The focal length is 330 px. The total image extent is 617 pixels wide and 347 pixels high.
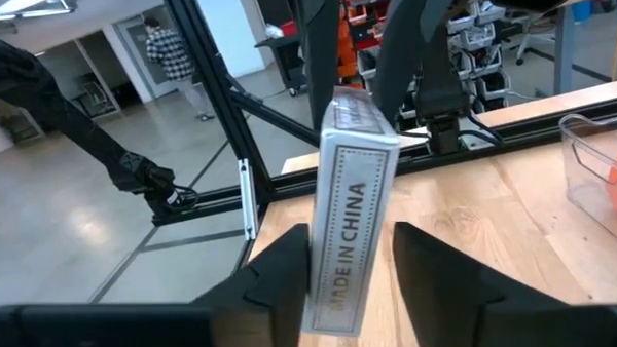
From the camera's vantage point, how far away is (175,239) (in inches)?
91.74

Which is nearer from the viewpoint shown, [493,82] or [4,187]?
[493,82]

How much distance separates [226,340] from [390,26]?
121 millimetres

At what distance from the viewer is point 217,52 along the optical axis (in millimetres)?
550

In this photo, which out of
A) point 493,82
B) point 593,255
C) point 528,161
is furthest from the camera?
point 493,82

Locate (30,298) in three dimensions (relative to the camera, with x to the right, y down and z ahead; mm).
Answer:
(-1849, 832, 2228)

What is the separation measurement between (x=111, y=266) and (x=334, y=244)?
8.600 feet

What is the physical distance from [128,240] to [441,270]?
2.835 metres

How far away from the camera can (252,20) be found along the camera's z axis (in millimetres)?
5083

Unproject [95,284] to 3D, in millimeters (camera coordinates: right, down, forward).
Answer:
(-1367, 717, 2140)

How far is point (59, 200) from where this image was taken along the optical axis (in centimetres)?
376.8

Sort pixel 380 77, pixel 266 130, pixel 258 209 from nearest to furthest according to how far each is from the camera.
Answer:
pixel 380 77 < pixel 258 209 < pixel 266 130

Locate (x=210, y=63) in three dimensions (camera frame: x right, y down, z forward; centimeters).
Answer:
(-15.9, -18.0, 54.8)

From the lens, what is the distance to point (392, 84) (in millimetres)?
119

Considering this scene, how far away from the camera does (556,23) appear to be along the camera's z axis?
2.112 meters

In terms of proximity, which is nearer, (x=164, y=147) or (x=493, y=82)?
(x=493, y=82)

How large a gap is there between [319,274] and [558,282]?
369 mm

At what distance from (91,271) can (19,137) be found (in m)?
4.412

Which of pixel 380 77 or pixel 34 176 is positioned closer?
pixel 380 77

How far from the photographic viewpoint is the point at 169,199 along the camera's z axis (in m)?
0.733

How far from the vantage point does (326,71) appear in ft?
0.384

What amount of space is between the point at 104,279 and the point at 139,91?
405.4cm

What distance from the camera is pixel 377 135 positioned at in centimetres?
8.2
